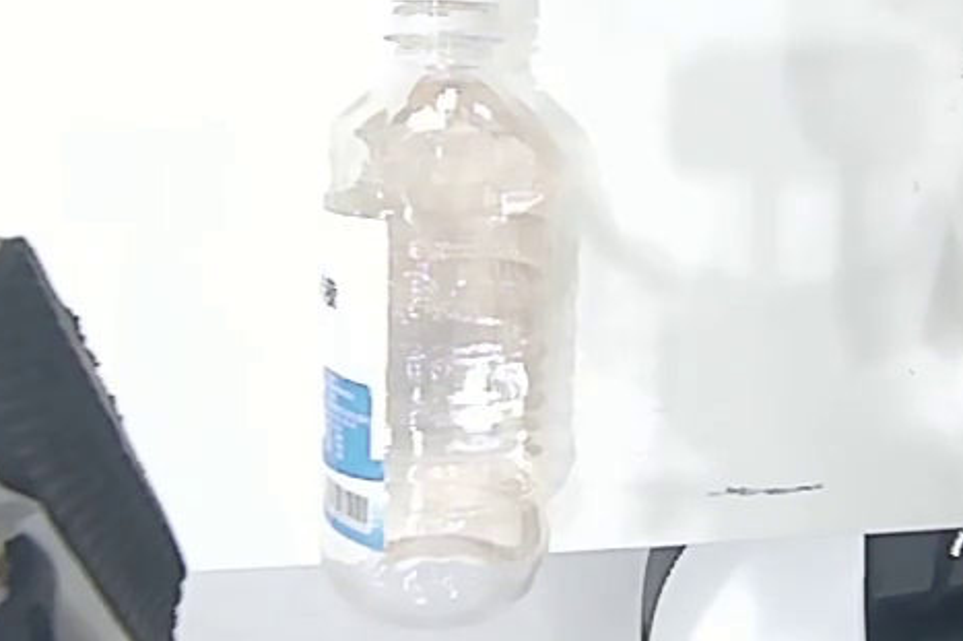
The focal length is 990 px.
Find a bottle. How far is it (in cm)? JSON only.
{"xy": [446, 266], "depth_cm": 26.7}
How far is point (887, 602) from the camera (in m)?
0.65
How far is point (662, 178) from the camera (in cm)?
30.0
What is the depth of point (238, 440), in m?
0.33
